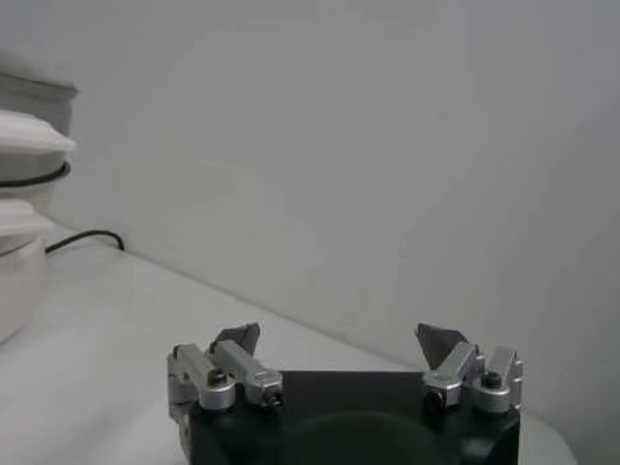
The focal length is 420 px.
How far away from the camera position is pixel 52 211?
2.170 feet

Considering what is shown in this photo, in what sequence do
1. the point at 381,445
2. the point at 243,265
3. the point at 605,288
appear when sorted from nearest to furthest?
the point at 381,445
the point at 605,288
the point at 243,265

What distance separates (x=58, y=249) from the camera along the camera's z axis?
22.56 inches

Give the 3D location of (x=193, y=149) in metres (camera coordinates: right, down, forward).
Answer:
(-0.160, -0.114, 0.582)

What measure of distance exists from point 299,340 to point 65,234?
15.46 inches

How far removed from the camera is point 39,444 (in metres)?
0.278

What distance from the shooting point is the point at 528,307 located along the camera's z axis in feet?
1.580

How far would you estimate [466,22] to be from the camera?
460 millimetres

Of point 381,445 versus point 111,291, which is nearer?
point 381,445

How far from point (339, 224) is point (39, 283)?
0.326 metres

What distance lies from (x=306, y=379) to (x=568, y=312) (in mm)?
426

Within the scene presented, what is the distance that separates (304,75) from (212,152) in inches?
6.33

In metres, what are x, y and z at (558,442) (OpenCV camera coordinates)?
(0.277, 0.234, 0.453)

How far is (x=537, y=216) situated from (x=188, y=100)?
0.467m

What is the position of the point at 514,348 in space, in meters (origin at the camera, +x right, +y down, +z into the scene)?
(0.245, 0.138, 0.492)

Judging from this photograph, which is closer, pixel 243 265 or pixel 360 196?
pixel 360 196

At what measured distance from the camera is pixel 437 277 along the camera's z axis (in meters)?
0.507

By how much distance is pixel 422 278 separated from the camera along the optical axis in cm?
51.3

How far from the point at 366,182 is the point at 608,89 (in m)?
0.272

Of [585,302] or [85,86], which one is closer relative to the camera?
[585,302]

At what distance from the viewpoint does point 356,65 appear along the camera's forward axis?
50.5 cm

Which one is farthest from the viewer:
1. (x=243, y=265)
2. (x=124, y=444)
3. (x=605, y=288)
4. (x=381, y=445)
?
(x=243, y=265)

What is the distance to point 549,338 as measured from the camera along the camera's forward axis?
479 millimetres
